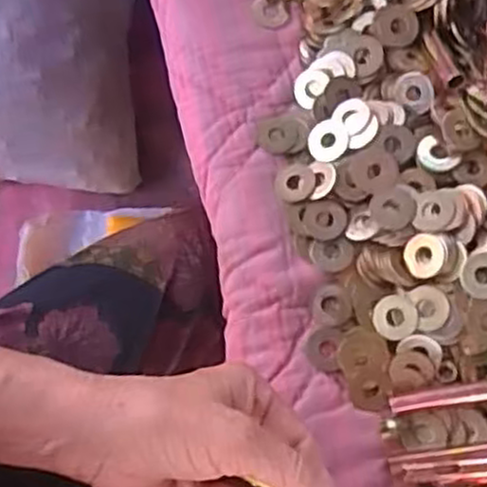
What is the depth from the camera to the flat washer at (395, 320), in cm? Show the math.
Edge pixels: (371, 318), (419, 318)
Physical size parallel to the image plane ≈ 2.7 cm
Size in the image = 419 − 371 = 48 px
Focal length ≈ 750 px
Depth = focal length × physical size / size in the image = 750 × 2.7 / 48 = 42.2 cm
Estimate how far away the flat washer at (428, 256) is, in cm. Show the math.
Edge pixels: (402, 256), (449, 256)
Physical size parallel to the image plane ≈ 2.6 cm
Size in the image = 449 − 402 = 47 px
Depth = focal length × physical size / size in the image = 750 × 2.6 / 47 = 41.5 cm
